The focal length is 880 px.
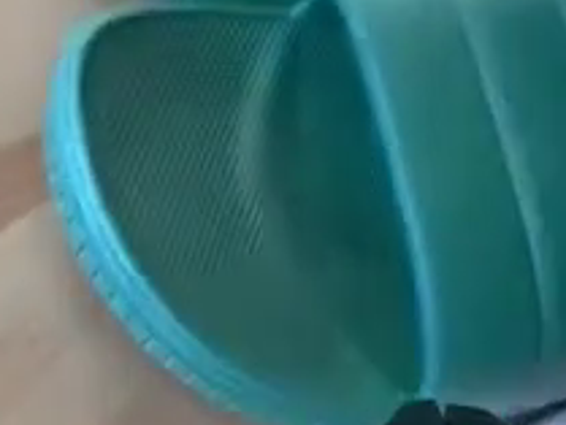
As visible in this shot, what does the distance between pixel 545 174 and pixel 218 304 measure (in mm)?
72

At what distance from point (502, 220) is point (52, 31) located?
0.360 ft

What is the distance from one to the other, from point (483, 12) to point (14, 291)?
0.372 feet

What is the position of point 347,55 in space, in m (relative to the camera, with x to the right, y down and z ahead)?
(0.014, -0.032, 0.182)

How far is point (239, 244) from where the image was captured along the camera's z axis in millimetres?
176

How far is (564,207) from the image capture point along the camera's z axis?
178 mm

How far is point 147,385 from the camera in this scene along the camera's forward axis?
0.180 m

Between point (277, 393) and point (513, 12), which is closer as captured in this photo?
point (277, 393)

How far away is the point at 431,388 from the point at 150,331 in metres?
0.054

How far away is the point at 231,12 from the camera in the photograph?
20.0 cm

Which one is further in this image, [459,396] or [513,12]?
[513,12]

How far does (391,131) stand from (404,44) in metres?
0.020

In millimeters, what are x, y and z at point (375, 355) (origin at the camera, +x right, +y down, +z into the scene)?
(19, 29, 173)

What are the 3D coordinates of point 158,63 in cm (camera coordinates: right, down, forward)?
(-2.4, -3.0, 18.5)

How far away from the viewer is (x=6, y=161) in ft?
0.623

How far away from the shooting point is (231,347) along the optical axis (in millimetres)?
165

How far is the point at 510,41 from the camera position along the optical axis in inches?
7.48

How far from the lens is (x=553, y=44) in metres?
0.194

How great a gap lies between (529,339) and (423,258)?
0.027 m

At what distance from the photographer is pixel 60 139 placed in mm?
170

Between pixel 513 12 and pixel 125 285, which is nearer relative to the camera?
pixel 125 285
